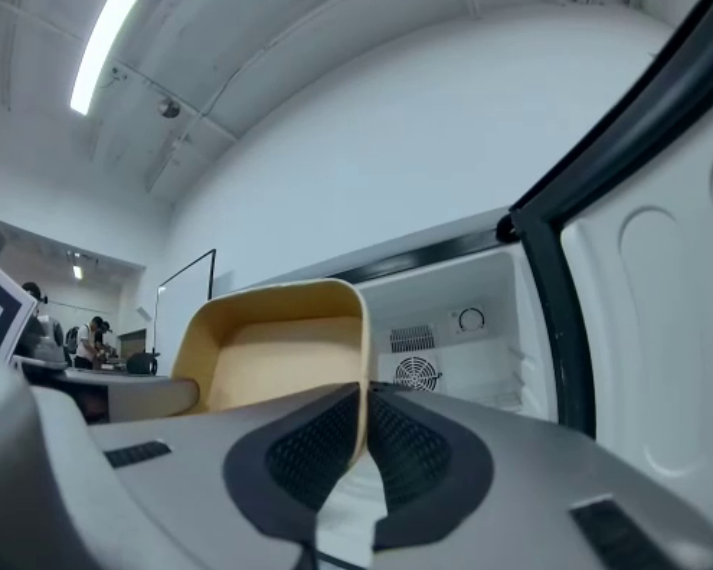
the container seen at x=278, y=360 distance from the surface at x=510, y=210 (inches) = 8.7
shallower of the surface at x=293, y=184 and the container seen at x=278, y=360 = container seen at x=278, y=360
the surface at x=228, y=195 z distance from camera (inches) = 61.3
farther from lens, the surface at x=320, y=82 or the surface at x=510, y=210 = surface at x=320, y=82
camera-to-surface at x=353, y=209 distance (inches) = 35.1
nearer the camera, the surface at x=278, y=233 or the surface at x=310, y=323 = surface at x=310, y=323
